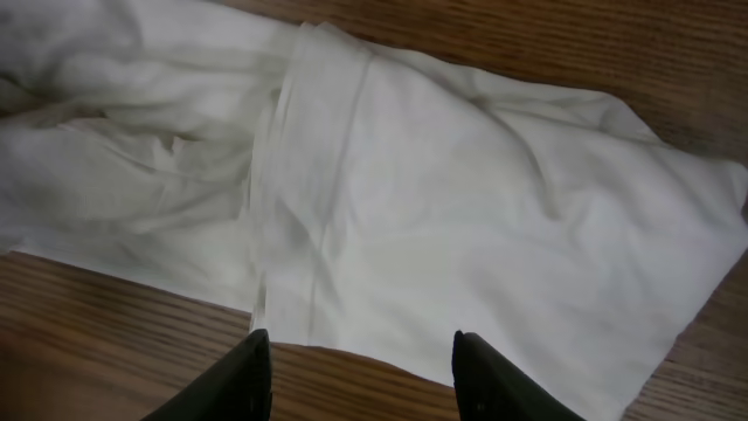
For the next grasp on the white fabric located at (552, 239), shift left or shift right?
right
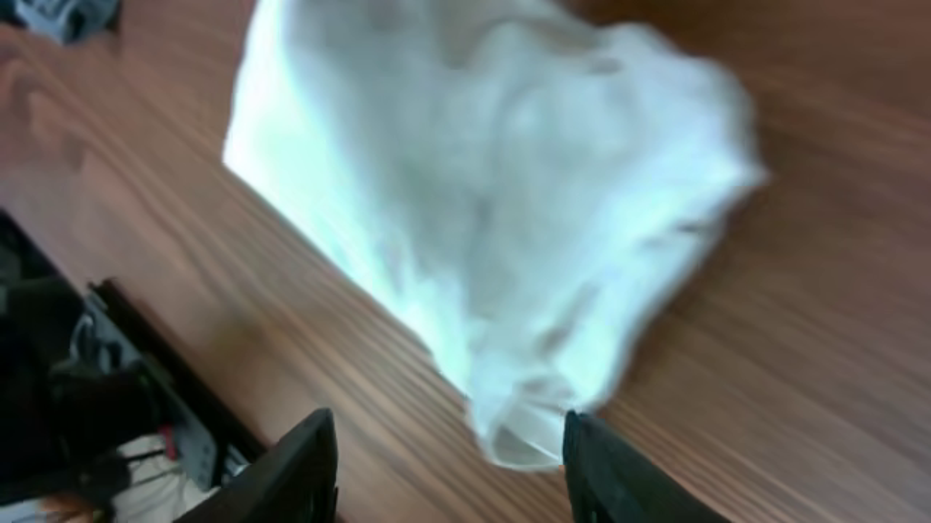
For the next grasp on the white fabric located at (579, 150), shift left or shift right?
right
